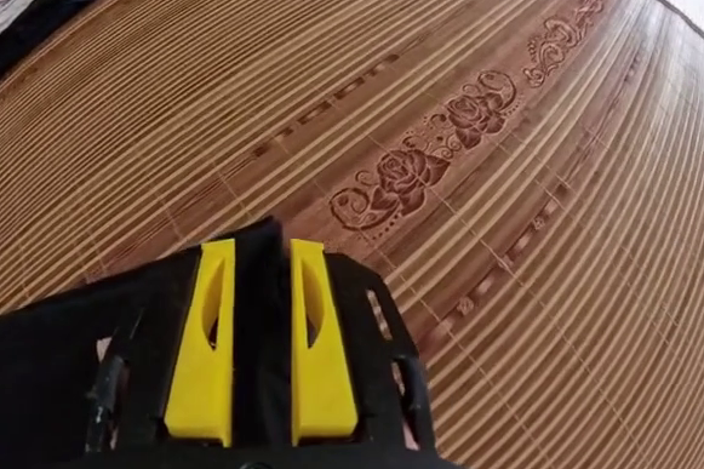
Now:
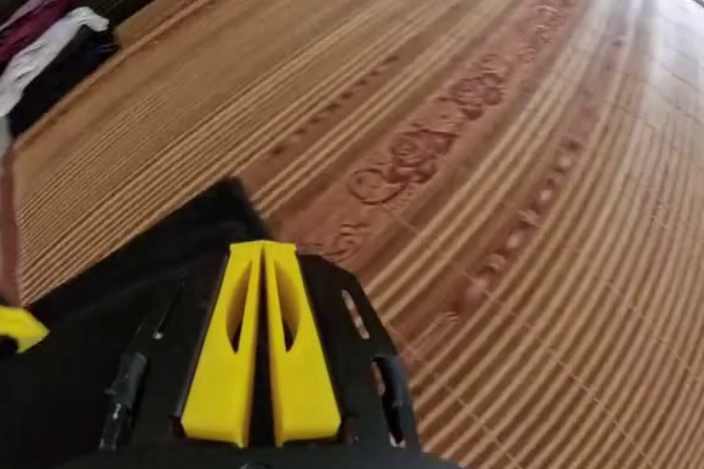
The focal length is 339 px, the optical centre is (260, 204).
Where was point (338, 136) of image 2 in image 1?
[326, 144]
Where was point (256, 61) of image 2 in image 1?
[245, 36]
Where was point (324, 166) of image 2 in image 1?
[308, 178]
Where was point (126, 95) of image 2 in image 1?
[103, 57]
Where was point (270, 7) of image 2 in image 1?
out of view
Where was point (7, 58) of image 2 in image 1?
out of view
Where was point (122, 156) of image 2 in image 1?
[97, 133]
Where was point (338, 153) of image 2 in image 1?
[324, 164]
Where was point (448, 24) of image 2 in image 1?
[457, 26]
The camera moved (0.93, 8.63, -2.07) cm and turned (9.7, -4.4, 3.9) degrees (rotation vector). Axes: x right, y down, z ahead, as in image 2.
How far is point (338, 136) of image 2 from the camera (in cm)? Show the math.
In image 1: (326, 144)
Lens distortion: small
Without the rotation = (326, 144) rotated by (-9.7, 4.4, -3.9) degrees = (350, 196)
Disparity in y = 196 − 136 = 60 px
Pixels from centre = 196 − 204 = -8 px
Depth = (focal length × move down − pixels from centre × move ahead) ÷ disparity = (339 × 8.63 − (-8) × (-2.07)) ÷ 60 = (2925.57 − 16.56) ÷ 60 = 2909.01 ÷ 60 = 48.5 cm
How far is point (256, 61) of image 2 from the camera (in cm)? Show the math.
In image 1: (245, 36)
Lens distortion: too large to triangulate
Estimated depth ≈ 68.5 cm
